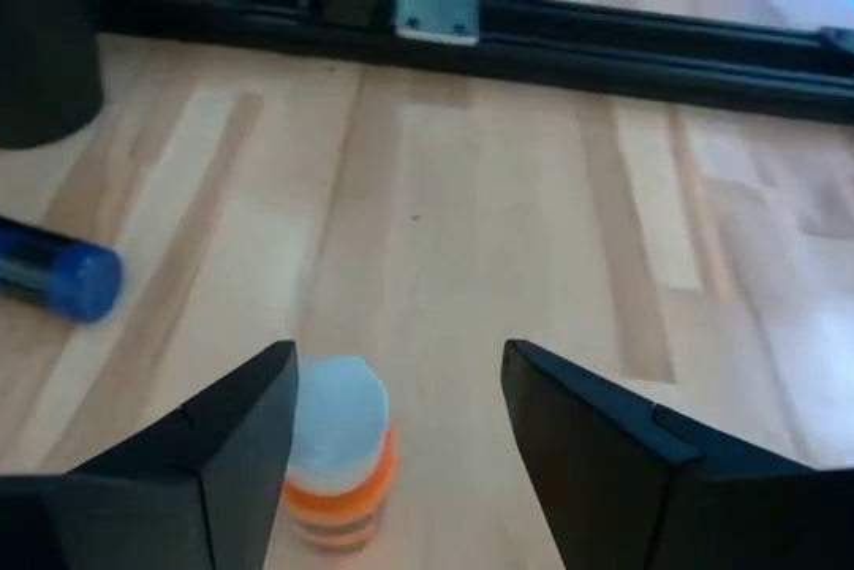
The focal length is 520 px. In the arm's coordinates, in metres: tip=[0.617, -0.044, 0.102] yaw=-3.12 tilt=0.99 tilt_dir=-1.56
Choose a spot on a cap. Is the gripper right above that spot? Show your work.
Cap: at (337, 415)
Spot straight below the gripper: (386, 496)
Error right in the image ≈ -0.015 m
Error up in the image ≈ -0.010 m (measured in the arm's xy plane; from this camera angle, the point appears above the landing spot)
Image right, in the arm's axes = (cos(yaw), sin(yaw)) = (cos(-3.12), sin(-3.12)) = (-1.000, -0.022)
Image up, in the arm's axes = (-sin(yaw), cos(yaw)) = (0.022, -1.000)
Move = error right · image right + error up · image up = -0.015 · (-1.000, -0.022) + (-0.010) · (0.022, -1.000) = (0.015, 0.010) m
New position = tip + move = (0.617, -0.044) + (0.015, 0.010) = (0.632, -0.034) m
Length of the move = √(0.015² + 0.010²) = 0.018 m
Lined up (within 0.02 m)? 0.018 < 0.02, so yes
